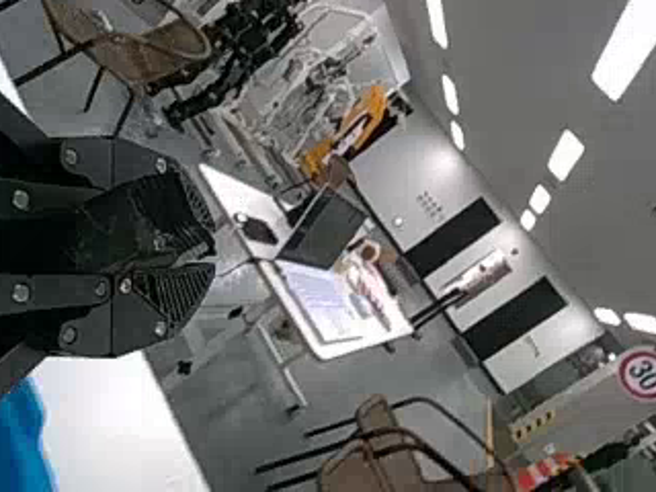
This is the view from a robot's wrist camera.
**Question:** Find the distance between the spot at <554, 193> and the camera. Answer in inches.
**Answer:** ~232.7in.

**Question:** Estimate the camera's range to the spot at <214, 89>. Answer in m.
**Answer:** ~3.233m.

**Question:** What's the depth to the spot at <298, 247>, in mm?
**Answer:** ~1171mm.

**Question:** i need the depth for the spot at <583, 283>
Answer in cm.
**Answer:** ~787.9cm.

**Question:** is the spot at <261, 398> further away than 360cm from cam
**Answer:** Nope.

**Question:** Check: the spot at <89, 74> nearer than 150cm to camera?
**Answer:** Nope.

